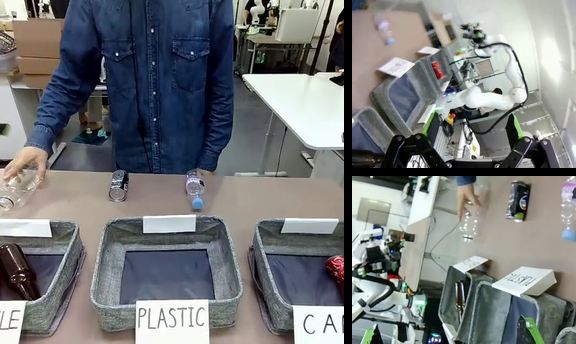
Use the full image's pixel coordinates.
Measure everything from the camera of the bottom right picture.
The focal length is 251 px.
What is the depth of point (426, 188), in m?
1.852
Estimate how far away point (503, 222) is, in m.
0.789
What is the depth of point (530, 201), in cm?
65.5
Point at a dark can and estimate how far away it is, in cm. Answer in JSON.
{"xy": [519, 201], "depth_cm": 65.2}
